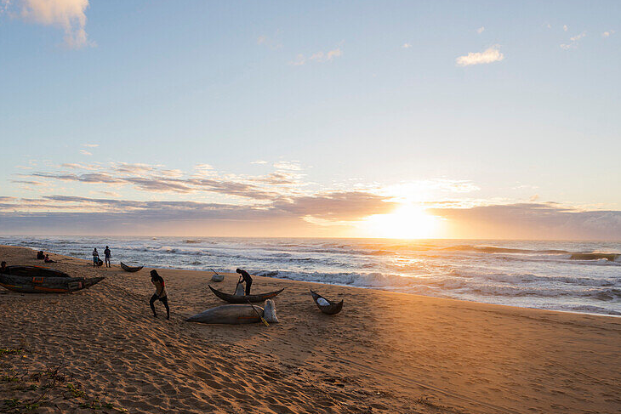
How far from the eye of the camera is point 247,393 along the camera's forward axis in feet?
21.3

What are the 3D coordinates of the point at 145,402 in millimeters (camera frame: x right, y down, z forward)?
(-2734, 3262, 5225)

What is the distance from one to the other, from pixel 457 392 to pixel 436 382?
570mm

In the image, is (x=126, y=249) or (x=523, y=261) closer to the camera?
(x=523, y=261)

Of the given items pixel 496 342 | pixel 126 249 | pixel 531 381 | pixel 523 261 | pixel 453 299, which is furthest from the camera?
pixel 126 249

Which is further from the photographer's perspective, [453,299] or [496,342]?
[453,299]

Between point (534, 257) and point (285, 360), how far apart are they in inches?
2136

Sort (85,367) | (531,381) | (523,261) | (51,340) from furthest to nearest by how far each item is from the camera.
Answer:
(523,261), (531,381), (51,340), (85,367)

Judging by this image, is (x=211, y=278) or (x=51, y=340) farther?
(x=211, y=278)

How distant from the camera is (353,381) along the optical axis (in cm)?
813

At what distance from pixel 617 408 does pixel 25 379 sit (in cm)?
1167

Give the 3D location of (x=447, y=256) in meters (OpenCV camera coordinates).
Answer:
(19.50, 7.83, 54.81)

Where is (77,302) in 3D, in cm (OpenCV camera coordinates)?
(-898, 371, 1216)

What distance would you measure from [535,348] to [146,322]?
1252 cm

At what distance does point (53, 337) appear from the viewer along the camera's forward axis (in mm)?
7529

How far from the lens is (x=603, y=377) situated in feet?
32.1

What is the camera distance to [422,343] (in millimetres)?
11892

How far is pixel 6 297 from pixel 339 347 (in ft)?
40.4

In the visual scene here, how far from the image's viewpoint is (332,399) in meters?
6.92

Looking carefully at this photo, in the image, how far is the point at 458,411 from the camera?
283 inches

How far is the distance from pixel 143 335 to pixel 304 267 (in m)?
31.4

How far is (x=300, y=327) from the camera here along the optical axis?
41.9 ft

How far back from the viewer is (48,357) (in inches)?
247
